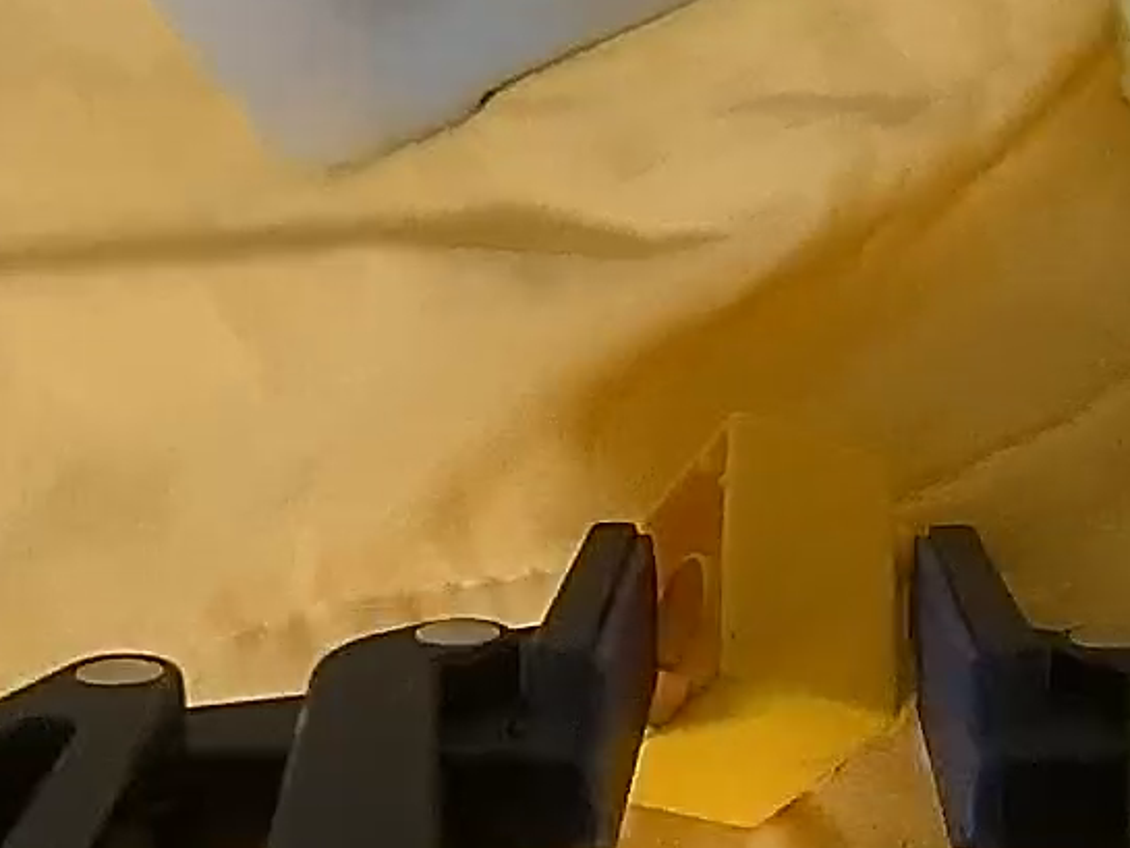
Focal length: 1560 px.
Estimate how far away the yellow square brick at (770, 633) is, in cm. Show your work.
True span ≈ 4.0 cm
Endpoints: (759, 825), (784, 415)
Apparent span = √((784 − 759)² + (825 − 415)²) = 411 px
Distance = focal length × true span ÷ apparent span = 1560 × 4.0 ÷ 411 = 15.2 cm
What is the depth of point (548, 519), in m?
0.174
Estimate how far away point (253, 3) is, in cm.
21.0
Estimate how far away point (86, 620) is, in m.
0.179
